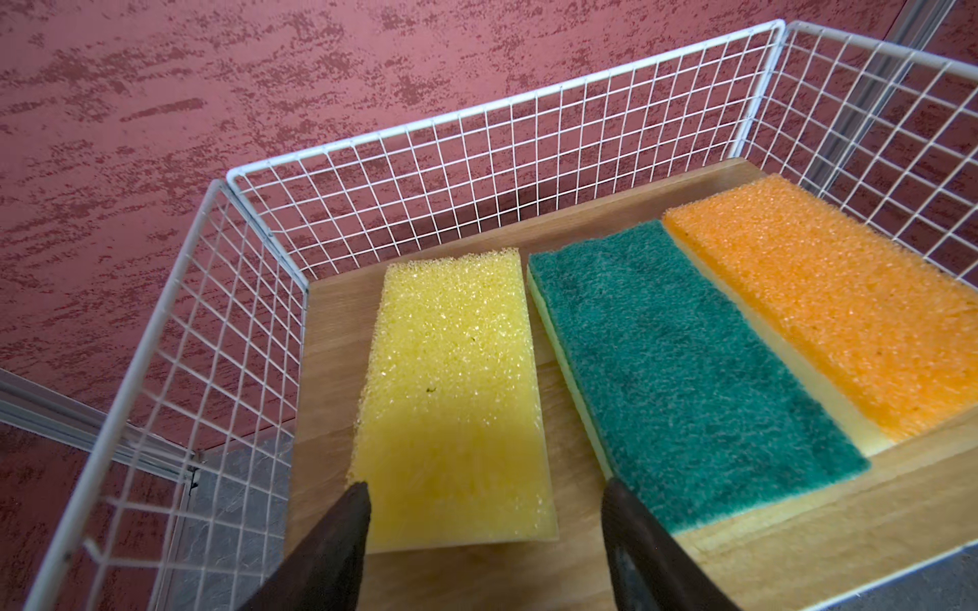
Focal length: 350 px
If the yellow foam sponge at (x=450, y=446) were slid straight toward the dark green sponge at (x=714, y=434), would it move right or left across the image? right
With the photo rotated by two full turns, is the yellow foam sponge at (x=450, y=446) to the left or right of the dark green sponge at (x=714, y=434)? left
